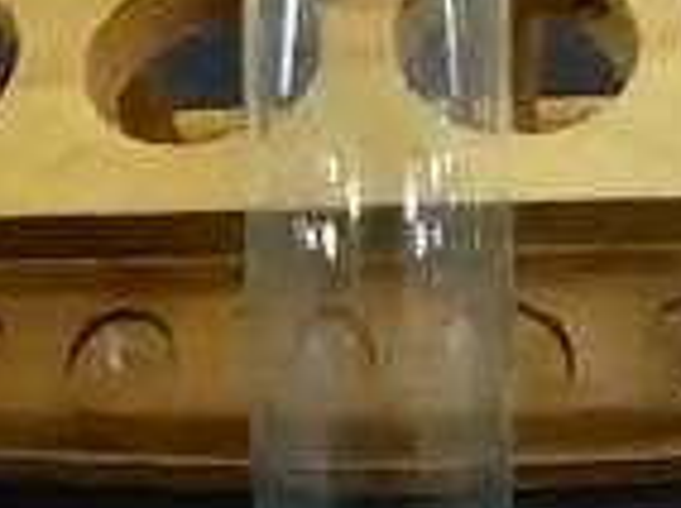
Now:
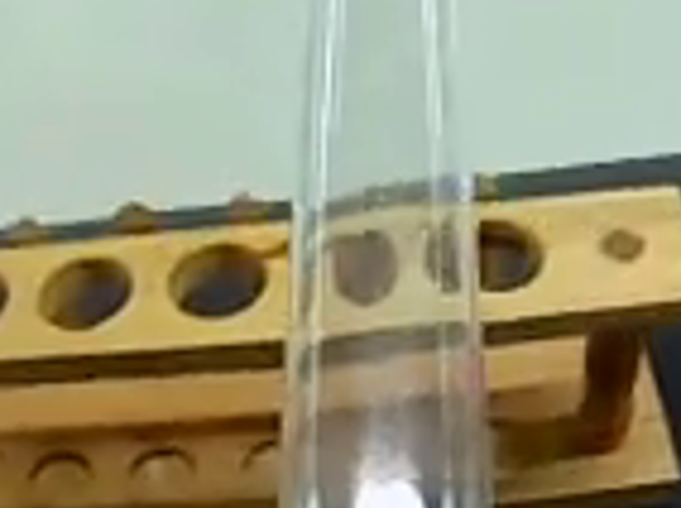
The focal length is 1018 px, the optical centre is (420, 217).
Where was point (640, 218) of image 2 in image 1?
out of view
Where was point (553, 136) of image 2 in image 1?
out of view
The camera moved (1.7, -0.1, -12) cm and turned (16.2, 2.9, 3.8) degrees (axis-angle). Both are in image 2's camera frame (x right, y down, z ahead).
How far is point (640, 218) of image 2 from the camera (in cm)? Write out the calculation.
Same point in image 1: out of view, so can't triangulate
Estimated depth ~ 22.2 cm
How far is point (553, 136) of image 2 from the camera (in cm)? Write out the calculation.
Same point in image 1: out of view, so can't triangulate
Estimated depth ~ 172.2 cm
